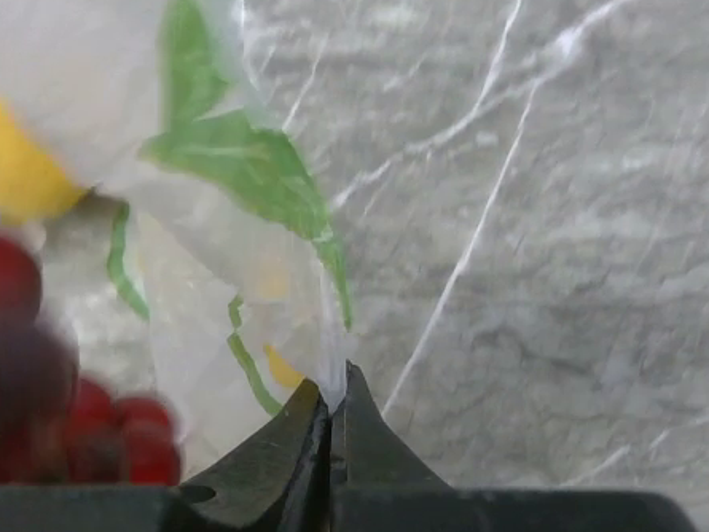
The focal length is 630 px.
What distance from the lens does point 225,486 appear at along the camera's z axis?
0.078 m

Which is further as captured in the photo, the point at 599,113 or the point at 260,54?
the point at 260,54

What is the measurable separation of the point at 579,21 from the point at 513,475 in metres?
0.193

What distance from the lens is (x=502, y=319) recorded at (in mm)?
242

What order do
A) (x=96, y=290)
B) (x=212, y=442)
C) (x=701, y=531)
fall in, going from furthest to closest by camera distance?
(x=96, y=290)
(x=212, y=442)
(x=701, y=531)

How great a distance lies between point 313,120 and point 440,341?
4.52 inches

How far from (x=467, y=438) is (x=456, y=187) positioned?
4.01 inches

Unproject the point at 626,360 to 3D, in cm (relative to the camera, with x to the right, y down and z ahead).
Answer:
(10.1, 3.5, 22.9)

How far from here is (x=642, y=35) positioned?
0.267 metres

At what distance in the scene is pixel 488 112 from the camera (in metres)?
0.269

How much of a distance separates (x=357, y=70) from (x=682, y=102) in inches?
5.39

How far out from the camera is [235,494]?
0.245 feet

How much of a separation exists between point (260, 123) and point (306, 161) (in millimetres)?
30

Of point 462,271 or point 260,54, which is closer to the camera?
point 462,271

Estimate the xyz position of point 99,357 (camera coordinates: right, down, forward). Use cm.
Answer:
(-11.0, 3.9, 26.7)

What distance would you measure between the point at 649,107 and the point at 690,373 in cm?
10.9

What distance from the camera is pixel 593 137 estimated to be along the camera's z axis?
0.257 m

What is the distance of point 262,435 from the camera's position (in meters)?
0.099

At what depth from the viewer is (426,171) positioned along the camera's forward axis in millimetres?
266

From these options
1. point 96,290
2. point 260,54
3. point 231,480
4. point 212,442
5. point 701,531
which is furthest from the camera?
point 260,54

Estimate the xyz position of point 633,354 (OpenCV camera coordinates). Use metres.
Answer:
(0.103, 0.033, 0.229)

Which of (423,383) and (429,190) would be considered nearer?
(423,383)

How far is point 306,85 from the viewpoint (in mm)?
289
